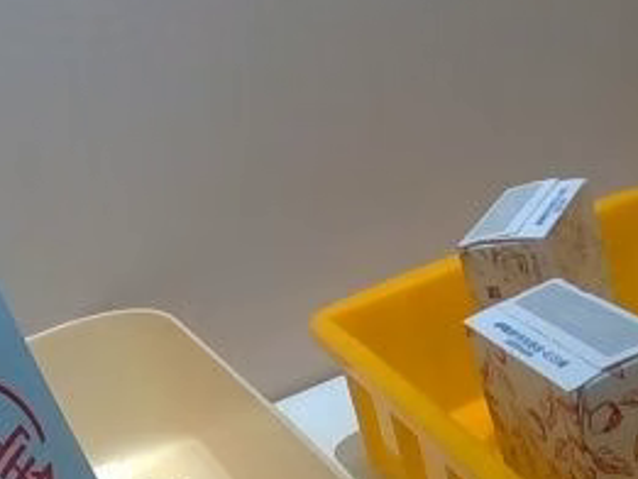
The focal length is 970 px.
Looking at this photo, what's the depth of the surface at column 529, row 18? ~51 cm
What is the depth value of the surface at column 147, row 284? ~47 cm
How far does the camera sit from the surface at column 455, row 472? ~29 cm
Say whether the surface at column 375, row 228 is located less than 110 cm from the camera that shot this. Yes
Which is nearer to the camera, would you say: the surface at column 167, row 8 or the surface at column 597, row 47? The surface at column 167, row 8
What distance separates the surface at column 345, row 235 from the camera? ~50 cm
